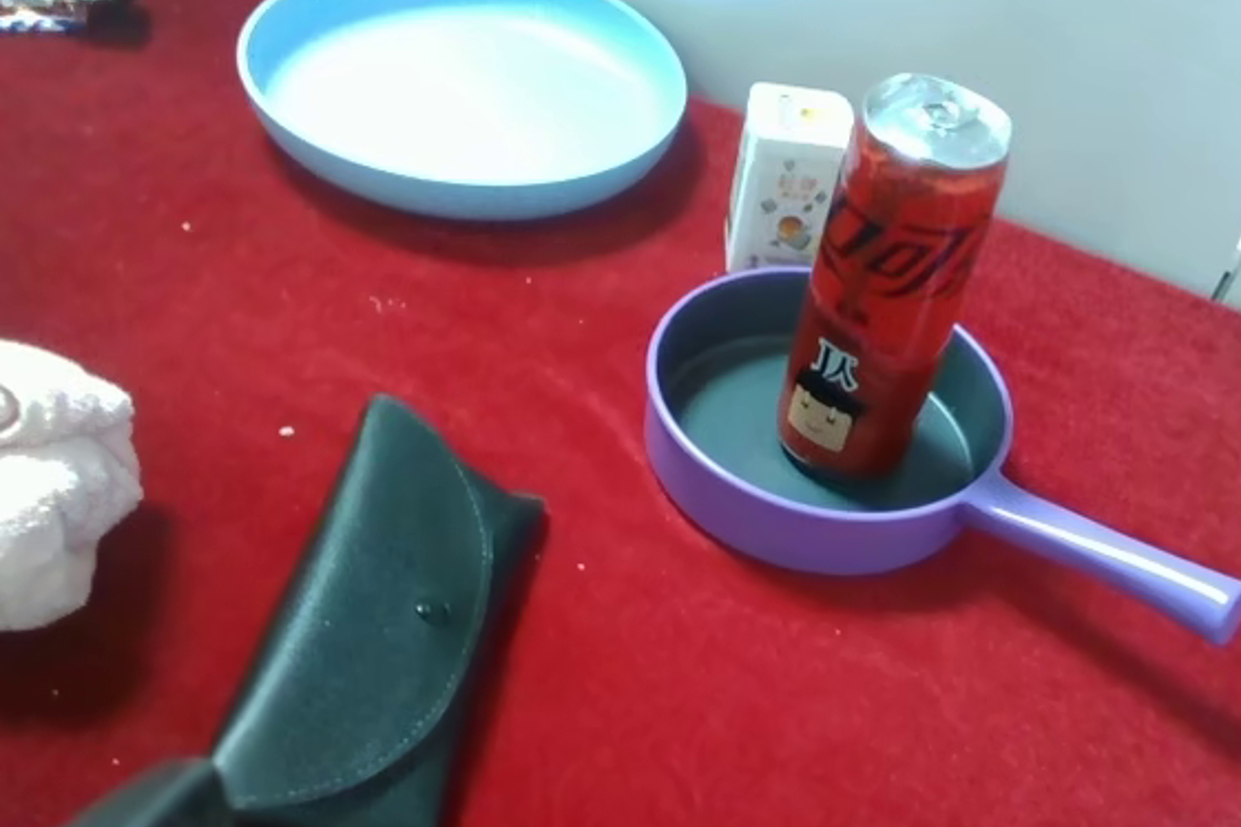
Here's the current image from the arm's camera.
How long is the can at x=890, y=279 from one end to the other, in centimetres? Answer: Estimated 15.8 centimetres.
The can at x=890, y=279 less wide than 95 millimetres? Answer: Yes.
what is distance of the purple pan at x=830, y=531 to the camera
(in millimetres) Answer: Roughly 480 millimetres.
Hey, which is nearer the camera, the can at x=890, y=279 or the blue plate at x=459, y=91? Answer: The can, by the look of it.
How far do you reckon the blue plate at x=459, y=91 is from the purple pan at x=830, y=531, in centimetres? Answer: 34.3 centimetres
